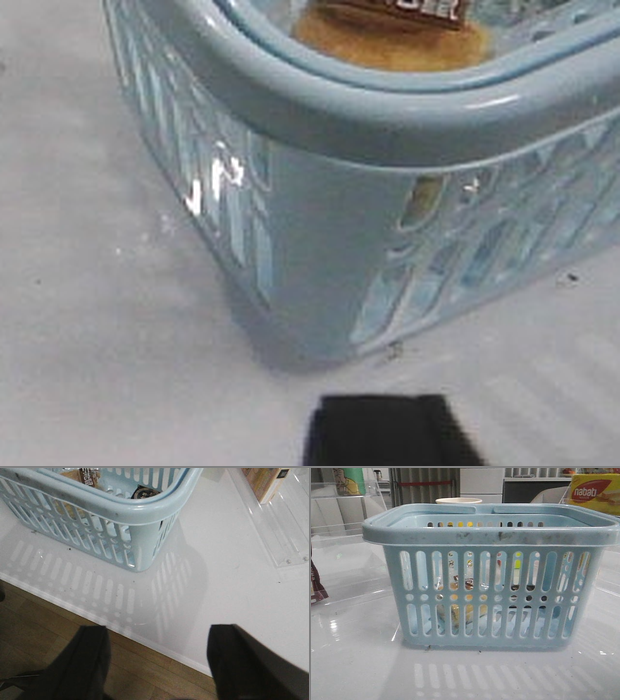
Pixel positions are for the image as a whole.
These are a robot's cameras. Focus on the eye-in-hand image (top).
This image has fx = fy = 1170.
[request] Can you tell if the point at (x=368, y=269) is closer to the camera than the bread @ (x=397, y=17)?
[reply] Yes.
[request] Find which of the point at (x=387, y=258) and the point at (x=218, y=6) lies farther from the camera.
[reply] point at (x=387, y=258)
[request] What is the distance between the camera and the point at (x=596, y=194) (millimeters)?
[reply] 400
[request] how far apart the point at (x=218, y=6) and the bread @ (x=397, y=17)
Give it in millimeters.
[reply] 185
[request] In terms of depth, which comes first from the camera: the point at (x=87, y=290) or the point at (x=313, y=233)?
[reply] point at (x=313, y=233)
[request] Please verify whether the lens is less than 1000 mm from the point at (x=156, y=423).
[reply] Yes.
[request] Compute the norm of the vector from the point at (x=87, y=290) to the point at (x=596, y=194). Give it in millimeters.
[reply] 186
